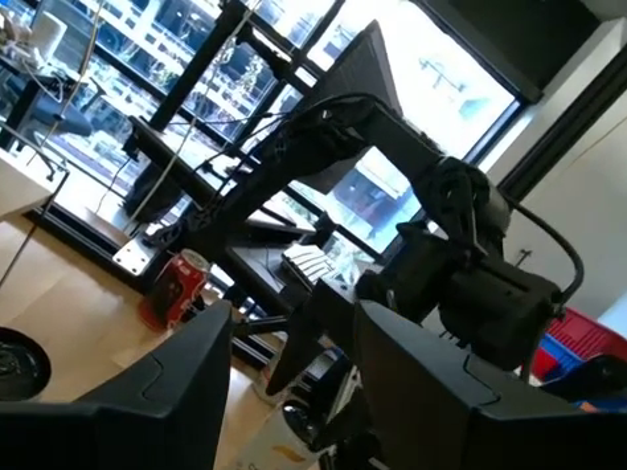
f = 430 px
Distance from the claw tips to the white can at (277,456) is estimated at 0.326 m.
